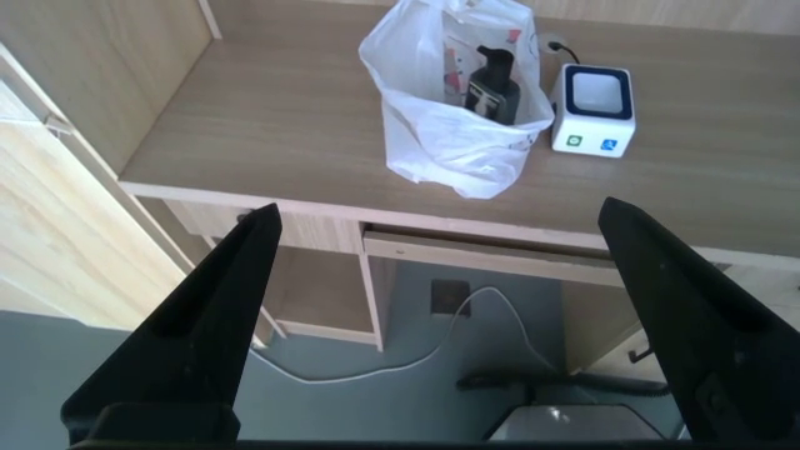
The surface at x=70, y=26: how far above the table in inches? about 6.2 inches
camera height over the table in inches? about 16.1 inches
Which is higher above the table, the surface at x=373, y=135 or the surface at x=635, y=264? the surface at x=635, y=264
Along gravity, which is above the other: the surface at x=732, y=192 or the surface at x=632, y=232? the surface at x=632, y=232
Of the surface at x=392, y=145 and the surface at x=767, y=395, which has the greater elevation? the surface at x=767, y=395
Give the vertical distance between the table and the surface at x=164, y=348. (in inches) about 13.0 inches
